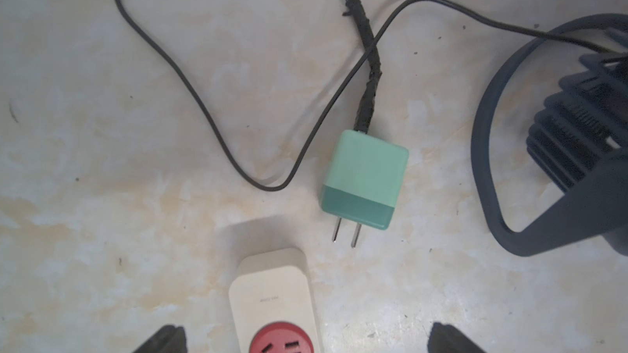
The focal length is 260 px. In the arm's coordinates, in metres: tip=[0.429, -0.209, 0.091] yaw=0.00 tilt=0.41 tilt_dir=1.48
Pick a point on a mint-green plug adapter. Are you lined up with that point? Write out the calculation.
Mint-green plug adapter: at (370, 162)
Where the gripper would land: (294, 272)
Gap right in the picture: about 0.042 m
Gap up in the picture: about 0.057 m
Picture right, in the arm's axes = (cos(yaw), sin(yaw)) = (cos(0.00), sin(0.00)) = (1.000, 0.000)
Picture up, in the arm's axes = (-sin(yaw), cos(yaw)) = (0.000, 1.000)
Move = gap right * picture right + gap up * picture up = 0.042 * (1.000, 0.000) + 0.057 * (0.000, 1.000) = (0.042, 0.057) m
Target = tip + move = (0.429, -0.209) + (0.042, 0.057) = (0.471, -0.152) m
Length of the move = sqrt(0.042^2 + 0.057^2) = 0.071 m
Lined up (within 0.02 m)? 0.071 >= 0.02, so no
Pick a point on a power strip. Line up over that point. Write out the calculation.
Power strip: at (271, 291)
Where the gripper would land: (294, 272)
Gap right in the picture: about -0.012 m
Gap up in the picture: about -0.010 m
Picture right, in the arm's axes = (cos(yaw), sin(yaw)) = (cos(0.00), sin(0.00)) = (1.000, 0.000)
Picture up, in the arm's axes = (-sin(yaw), cos(yaw)) = (0.000, 1.000)
Move = gap right * picture right + gap up * picture up = -0.012 * (1.000, 0.000) + (-0.010) * (0.000, 1.000) = (-0.012, -0.010) m
Target = tip + move = (0.429, -0.209) + (-0.012, -0.010) = (0.417, -0.219) m
Length of the move = sqrt((-0.012)^2 + (-0.010)^2) = 0.016 m
Lined up already (within 0.02 m)? 0.016 < 0.02, so yes
